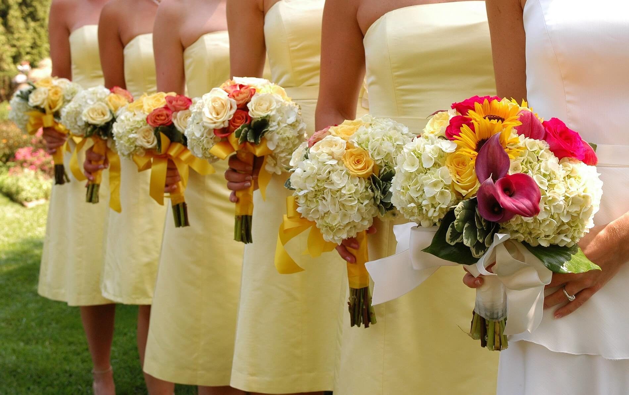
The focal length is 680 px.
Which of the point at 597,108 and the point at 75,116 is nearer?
the point at 597,108

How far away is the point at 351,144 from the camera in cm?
239

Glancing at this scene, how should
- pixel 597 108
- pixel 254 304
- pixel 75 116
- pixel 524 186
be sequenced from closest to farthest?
pixel 524 186
pixel 597 108
pixel 254 304
pixel 75 116

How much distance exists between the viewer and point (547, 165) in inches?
66.5

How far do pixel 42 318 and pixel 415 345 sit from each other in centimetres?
598

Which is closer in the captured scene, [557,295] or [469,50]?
[557,295]

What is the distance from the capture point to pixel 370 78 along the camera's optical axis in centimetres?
285

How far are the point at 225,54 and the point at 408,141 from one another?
2028 mm

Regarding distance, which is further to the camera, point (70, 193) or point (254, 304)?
point (70, 193)

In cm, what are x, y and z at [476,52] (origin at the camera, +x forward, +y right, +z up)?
(259, 62, 55)

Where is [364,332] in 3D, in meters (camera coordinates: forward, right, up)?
(2.61, 0.19, -0.52)

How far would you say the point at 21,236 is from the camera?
11.0m

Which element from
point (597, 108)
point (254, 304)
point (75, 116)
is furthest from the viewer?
point (75, 116)

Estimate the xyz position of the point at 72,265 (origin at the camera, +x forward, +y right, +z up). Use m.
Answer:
(5.45, -1.94, -0.55)

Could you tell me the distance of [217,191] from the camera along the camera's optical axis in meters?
4.05

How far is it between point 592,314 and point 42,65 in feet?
64.4

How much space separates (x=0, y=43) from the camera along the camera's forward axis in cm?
1955

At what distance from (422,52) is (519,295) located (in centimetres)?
118

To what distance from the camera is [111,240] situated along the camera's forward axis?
4.96 meters

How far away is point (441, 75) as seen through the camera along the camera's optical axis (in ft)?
8.75

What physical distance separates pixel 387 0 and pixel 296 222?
97cm

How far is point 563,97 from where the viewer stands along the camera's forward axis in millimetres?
1988

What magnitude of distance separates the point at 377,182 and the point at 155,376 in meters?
2.43
